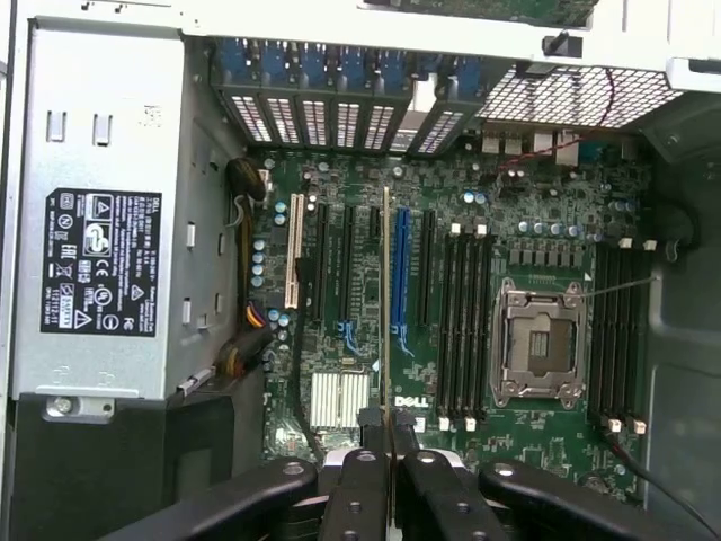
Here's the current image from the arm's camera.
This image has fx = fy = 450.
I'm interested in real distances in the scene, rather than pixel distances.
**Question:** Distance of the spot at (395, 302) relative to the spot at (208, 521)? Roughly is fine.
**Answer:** 0.27 m

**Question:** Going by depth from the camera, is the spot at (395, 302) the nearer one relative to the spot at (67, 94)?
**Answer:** no

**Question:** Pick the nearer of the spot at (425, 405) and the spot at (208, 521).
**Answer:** the spot at (208, 521)

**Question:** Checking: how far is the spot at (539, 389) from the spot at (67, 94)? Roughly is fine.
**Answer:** 0.36 m

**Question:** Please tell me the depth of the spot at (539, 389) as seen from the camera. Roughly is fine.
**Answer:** 0.35 m

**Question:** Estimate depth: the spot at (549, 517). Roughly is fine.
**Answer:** 0.09 m

